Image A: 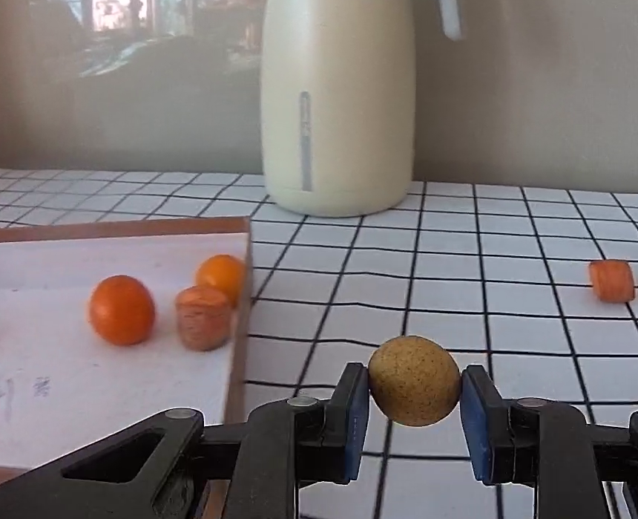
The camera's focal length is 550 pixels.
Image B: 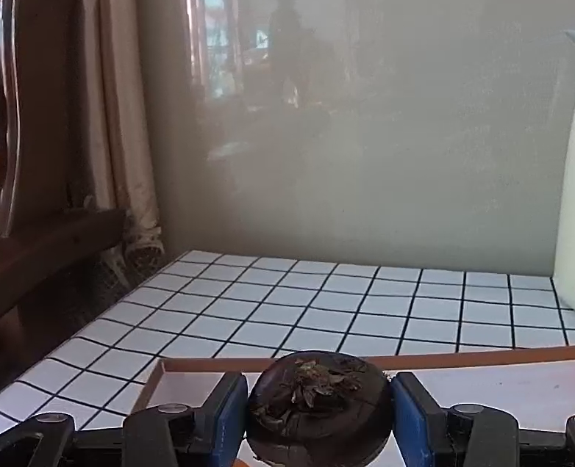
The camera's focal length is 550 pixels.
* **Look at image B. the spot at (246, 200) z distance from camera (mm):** 691
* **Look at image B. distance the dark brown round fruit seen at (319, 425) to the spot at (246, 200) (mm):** 574
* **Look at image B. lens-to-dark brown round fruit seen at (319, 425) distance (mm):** 126
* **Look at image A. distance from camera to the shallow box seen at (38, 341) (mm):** 307
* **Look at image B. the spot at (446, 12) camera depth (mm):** 545
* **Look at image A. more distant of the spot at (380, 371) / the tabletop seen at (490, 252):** tabletop seen at (490, 252)
